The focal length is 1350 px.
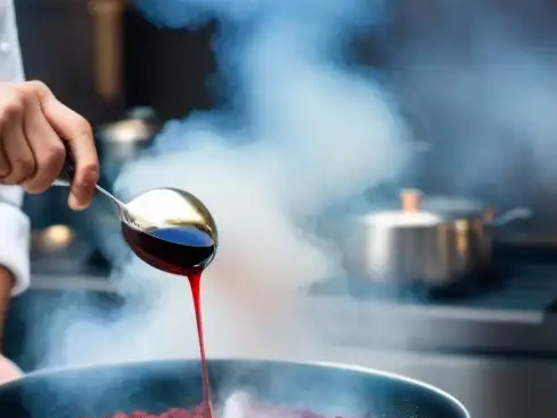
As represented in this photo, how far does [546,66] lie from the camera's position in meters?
3.31

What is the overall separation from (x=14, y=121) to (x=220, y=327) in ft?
5.18

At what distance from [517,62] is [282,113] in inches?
23.1

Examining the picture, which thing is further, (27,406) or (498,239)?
(498,239)

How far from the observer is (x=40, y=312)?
300 cm

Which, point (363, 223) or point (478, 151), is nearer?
point (363, 223)

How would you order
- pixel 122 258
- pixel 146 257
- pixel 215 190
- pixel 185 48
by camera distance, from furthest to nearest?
1. pixel 185 48
2. pixel 122 258
3. pixel 215 190
4. pixel 146 257

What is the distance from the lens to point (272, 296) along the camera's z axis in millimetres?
2710

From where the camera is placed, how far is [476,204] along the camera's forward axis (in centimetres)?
317

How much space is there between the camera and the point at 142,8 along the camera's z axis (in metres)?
3.61

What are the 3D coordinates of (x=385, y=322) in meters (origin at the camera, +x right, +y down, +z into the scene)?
(0.21, 0.22, 2.66)

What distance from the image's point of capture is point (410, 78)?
3.40m

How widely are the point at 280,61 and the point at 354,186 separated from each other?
35cm

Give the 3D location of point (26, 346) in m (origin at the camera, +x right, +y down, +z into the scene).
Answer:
(-0.58, 0.31, 3.06)

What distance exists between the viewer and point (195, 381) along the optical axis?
1574 mm

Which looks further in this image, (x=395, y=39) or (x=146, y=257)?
(x=395, y=39)

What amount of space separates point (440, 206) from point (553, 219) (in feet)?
1.25

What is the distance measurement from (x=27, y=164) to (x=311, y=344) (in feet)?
5.07

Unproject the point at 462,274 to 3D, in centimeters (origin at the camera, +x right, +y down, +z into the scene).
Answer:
(37, 13, 273)

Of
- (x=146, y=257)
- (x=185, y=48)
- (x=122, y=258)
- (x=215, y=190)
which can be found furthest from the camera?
(x=185, y=48)

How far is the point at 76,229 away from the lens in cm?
341

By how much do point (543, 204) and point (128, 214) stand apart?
2132 mm

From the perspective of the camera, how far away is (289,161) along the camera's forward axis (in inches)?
129
